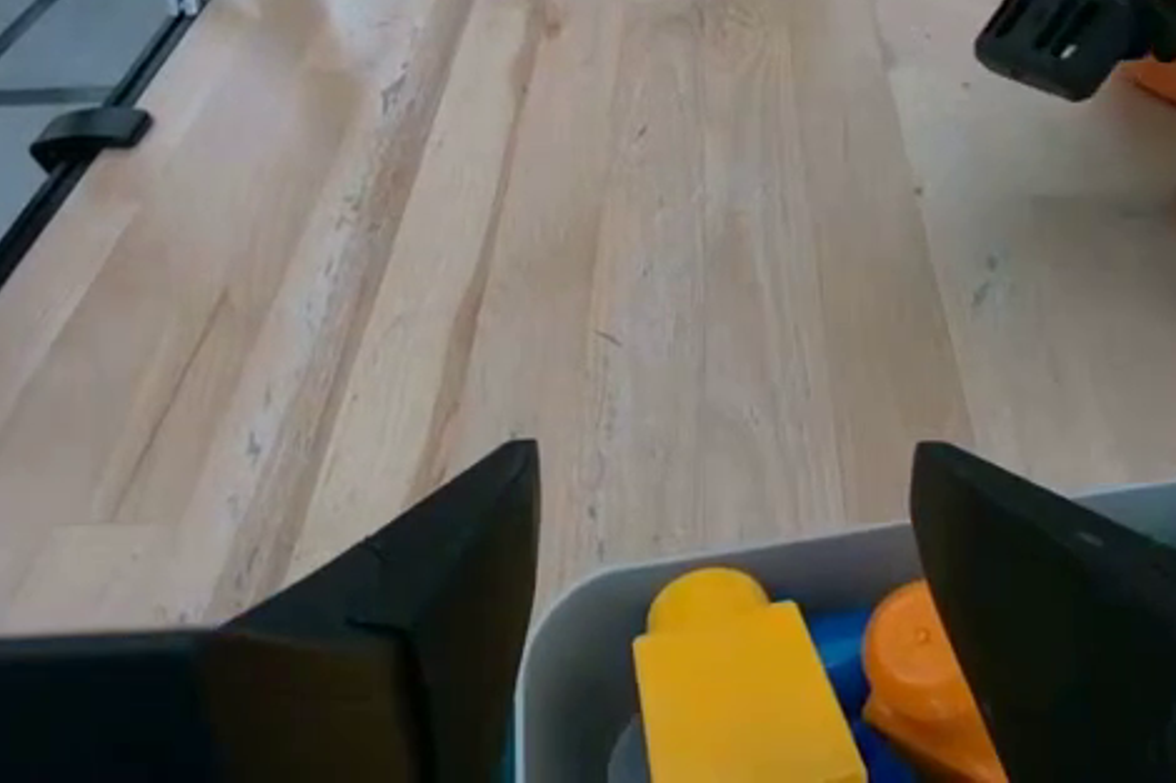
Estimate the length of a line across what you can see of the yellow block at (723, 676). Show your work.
True span ≈ 3.2 cm
Opposite edges: (639, 676), (824, 676)
Span in pixels = 824 − 639 = 185 px
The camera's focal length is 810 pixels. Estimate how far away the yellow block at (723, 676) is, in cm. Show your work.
Distance from the camera = focal length × true span ÷ span in pixels = 810 × 3.2 ÷ 185 = 14.0 cm
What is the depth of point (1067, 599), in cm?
7.2
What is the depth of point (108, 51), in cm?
52.3
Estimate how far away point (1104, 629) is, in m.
0.068
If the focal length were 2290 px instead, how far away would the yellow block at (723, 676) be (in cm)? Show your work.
Distance from the camera = focal length × true span ÷ span in pixels = 2290 × 3.2 ÷ 185 = 39.6 cm
